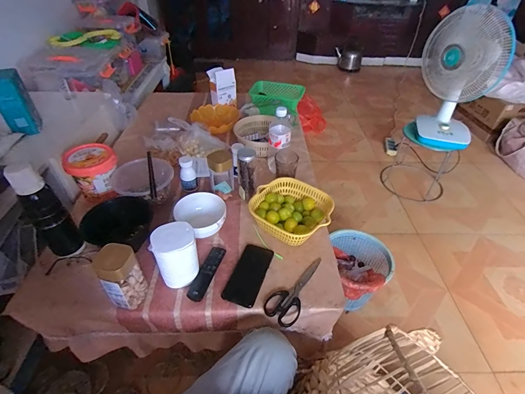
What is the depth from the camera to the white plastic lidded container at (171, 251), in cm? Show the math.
Edge pixels: (174, 221), (174, 288)
Physical size parallel to the image plane ≈ 15.2 cm
Size in the image = 288 − 221 = 67 px
Focal length ≈ 300 px
Depth = focal length × physical size ÷ size in the image = 300 × 15.2 ÷ 67 = 68.1 cm
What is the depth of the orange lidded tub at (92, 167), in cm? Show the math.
Edge pixels: (62, 165), (116, 165)
Physical size parallel to the image plane ≈ 16.4 cm
Size in the image = 116 − 62 = 54 px
Depth = focal length × physical size ÷ size in the image = 300 × 16.4 ÷ 54 = 91.1 cm
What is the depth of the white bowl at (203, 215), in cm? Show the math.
Edge pixels: (172, 214), (226, 214)
Physical size parallel to the image plane ≈ 14.7 cm
Size in the image = 226 − 172 = 54 px
Depth = focal length × physical size ÷ size in the image = 300 × 14.7 ÷ 54 = 81.7 cm
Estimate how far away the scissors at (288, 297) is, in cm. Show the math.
Edge pixels: (319, 257), (273, 316)
Physical size parallel to the image plane ≈ 17.4 cm
Size in the image = √((319 − 273)² + (316 − 257)²) = 75 px
Depth = focal length × physical size ÷ size in the image = 300 × 17.4 ÷ 75 = 69.6 cm
